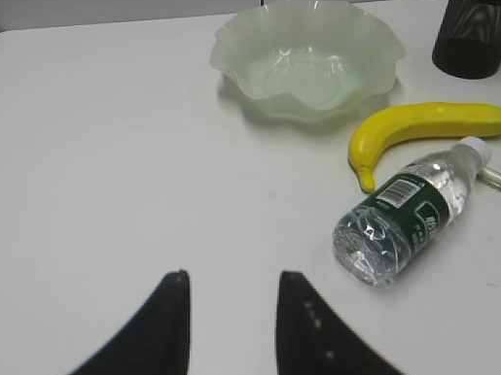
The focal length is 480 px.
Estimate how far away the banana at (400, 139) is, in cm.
51.3
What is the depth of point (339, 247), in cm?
39.5
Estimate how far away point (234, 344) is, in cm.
36.7
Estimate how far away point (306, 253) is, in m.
0.419
